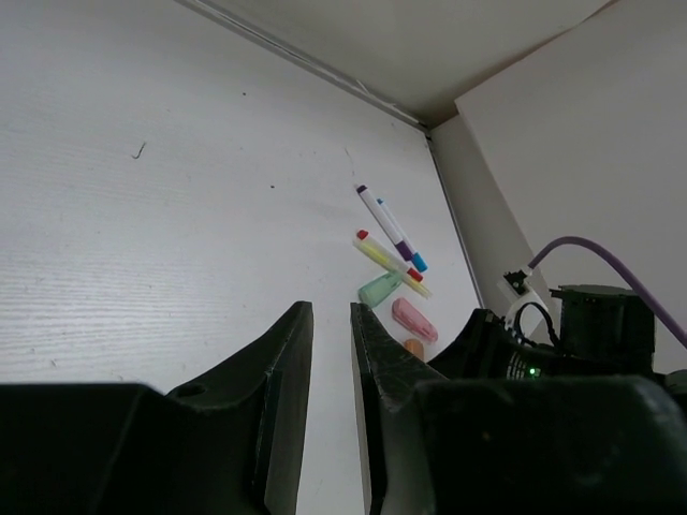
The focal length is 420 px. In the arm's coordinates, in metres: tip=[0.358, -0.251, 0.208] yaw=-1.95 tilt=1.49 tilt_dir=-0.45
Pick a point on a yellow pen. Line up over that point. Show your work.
Yellow pen: at (386, 261)
Going straight down, the gripper lands at: (118, 407)
Error right in the picture ≈ 0.265 m
Error up in the picture ≈ 0.226 m
Picture right, in the arm's axes = (cos(yaw), sin(yaw)) = (cos(-1.95), sin(-1.95)) = (-0.370, -0.929)
Picture up, in the arm's axes = (-sin(yaw), cos(yaw)) = (0.929, -0.370)
Move = error right × picture right + error up × picture up = 0.265 × (-0.370, -0.929) + 0.226 × (0.929, -0.370) = (0.112, -0.330) m
New position = tip + move = (0.358, -0.251) + (0.112, -0.330) = (0.470, -0.581) m
Distance to move = √(0.112² + (-0.330)²) = 0.348 m
Already lined up (within 0.02 m)? 0.348 ≥ 0.02, so no
